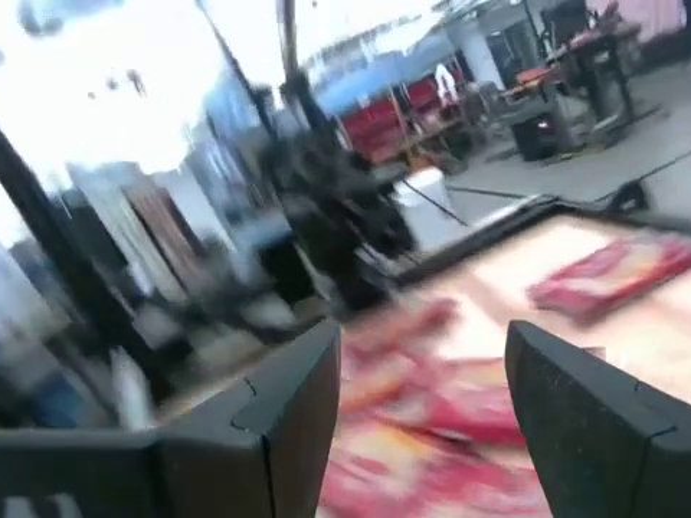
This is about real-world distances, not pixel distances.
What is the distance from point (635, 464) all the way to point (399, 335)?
54.8cm

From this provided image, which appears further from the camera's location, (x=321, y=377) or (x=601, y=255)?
(x=601, y=255)

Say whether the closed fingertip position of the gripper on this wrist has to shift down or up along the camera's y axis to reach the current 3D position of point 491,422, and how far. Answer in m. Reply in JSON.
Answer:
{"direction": "down", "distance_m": 0.107}

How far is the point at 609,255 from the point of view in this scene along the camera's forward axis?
49.4cm

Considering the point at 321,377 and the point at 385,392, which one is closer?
the point at 321,377

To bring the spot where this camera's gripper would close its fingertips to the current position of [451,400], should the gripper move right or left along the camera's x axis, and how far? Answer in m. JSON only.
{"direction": "right", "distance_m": 0.075}

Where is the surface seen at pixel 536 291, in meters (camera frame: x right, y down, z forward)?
(0.212, 0.036, 0.502)

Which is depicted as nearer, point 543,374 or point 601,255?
point 543,374

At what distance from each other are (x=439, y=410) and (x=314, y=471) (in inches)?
13.40

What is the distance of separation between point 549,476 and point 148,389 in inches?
30.60

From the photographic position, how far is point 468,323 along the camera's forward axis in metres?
0.554

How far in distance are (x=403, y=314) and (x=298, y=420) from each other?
0.604 m

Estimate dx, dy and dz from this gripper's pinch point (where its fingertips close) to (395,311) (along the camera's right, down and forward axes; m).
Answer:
(0.057, 0.060, 0.588)

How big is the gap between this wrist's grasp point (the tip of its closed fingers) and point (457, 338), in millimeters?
443

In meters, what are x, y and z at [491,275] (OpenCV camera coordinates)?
(0.212, 0.024, 0.662)

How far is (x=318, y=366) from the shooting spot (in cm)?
8.2

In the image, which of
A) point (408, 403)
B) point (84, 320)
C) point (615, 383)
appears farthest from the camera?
point (84, 320)

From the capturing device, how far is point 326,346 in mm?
89

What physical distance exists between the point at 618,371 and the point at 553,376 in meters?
0.010

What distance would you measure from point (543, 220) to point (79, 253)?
2.415ft

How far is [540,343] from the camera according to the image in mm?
87

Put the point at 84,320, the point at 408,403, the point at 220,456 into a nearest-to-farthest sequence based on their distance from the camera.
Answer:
the point at 220,456 < the point at 408,403 < the point at 84,320

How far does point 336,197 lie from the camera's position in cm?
60.8

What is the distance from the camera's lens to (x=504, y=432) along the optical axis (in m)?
0.340

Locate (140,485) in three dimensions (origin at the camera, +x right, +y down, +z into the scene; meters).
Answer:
(-0.015, 0.017, 0.036)

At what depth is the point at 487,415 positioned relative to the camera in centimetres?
35.9

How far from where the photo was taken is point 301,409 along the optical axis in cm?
7.3
